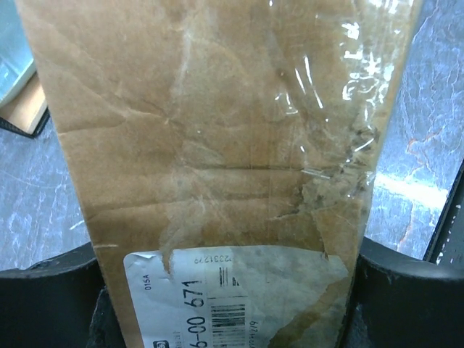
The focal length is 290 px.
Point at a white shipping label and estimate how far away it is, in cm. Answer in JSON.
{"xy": [221, 296], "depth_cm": 7.6}
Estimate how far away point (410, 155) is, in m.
0.24
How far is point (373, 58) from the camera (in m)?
0.06
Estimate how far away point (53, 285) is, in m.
0.06
